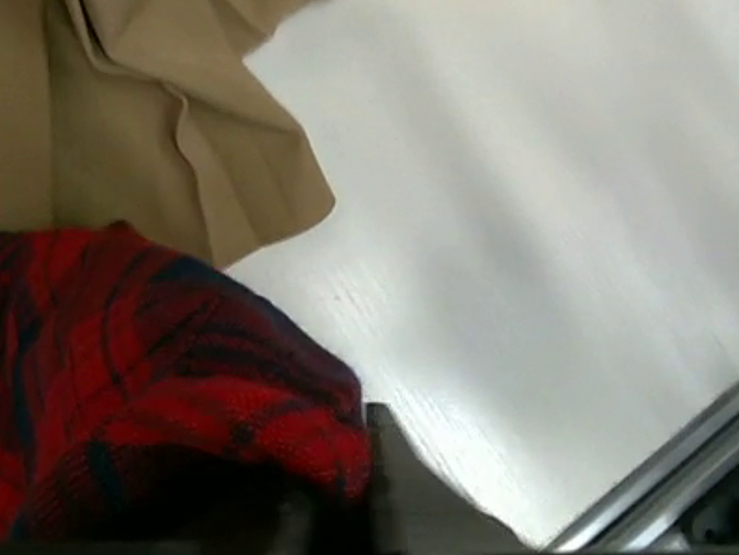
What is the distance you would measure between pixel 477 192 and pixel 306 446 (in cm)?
36.4

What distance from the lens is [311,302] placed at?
1.315 ft

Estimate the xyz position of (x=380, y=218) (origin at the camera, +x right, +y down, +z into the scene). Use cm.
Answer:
(0.5, -3.4, 42.2)

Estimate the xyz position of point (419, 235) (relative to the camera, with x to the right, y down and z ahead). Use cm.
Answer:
(2.8, -2.5, 42.8)

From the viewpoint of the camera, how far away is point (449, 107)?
447 mm

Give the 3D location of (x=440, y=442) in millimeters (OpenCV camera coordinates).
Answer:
(40, 95, 417)

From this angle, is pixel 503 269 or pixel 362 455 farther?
pixel 503 269

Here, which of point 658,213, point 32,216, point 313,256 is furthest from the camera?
point 658,213

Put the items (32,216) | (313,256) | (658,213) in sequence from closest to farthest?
1. (32,216)
2. (313,256)
3. (658,213)

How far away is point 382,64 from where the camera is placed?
0.437 m

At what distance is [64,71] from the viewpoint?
0.317 metres

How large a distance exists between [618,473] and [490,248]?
16.6cm

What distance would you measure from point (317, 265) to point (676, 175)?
0.846 ft

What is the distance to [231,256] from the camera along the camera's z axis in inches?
14.79

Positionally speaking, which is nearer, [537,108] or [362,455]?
[362,455]

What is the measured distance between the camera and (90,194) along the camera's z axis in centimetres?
34.1

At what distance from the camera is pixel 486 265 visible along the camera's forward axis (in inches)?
17.37

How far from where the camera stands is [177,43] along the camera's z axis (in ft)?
1.012

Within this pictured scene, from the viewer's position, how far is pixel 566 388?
1.476 feet

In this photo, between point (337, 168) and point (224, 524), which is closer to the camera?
point (224, 524)

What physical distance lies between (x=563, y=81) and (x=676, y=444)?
0.806 feet

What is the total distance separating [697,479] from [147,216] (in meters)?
0.371

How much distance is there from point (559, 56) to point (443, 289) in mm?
173
